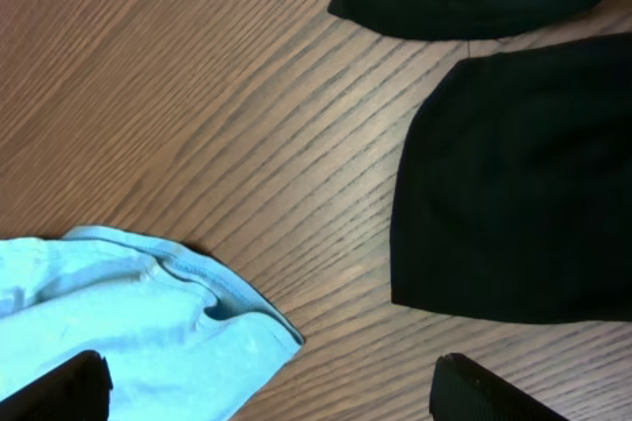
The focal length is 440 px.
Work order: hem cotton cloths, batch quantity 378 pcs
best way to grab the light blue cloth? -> pinch a raised fold
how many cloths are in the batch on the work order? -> The batch is 378 pcs.
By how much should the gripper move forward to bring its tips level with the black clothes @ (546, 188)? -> 9.5 cm
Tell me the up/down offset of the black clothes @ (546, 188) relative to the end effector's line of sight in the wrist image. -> 0.7 cm up
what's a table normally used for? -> It gives you a flat raised surface to put things on or work at.
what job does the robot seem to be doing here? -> handling or sorting cloth items
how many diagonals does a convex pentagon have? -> five
